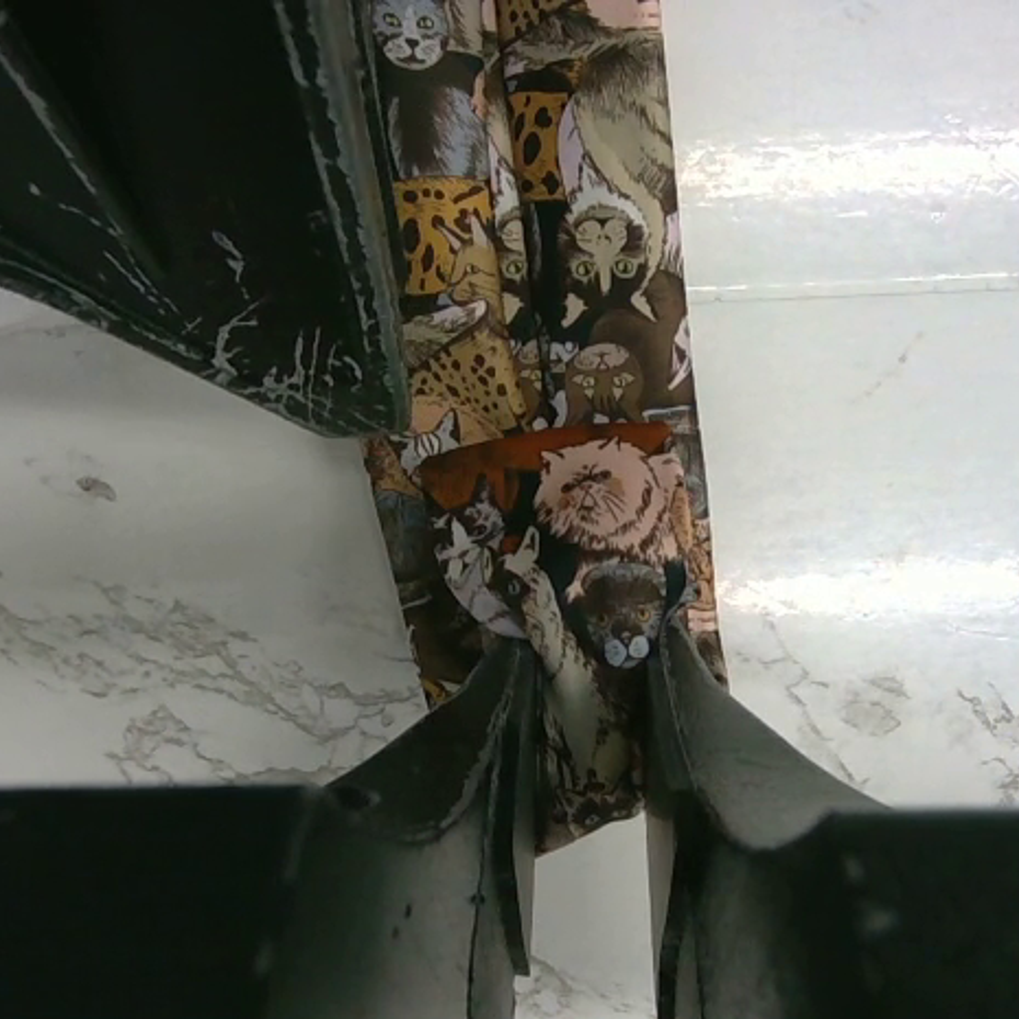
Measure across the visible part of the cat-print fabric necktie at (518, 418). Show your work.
True size ≈ 5.0 cm
Opposite edges: (412, 429), (693, 402)
Size in pixels = √((693 - 412)² + (429 - 402)²) = 282 px
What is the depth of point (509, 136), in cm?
14.3
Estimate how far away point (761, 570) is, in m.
0.165
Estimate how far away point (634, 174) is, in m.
0.143
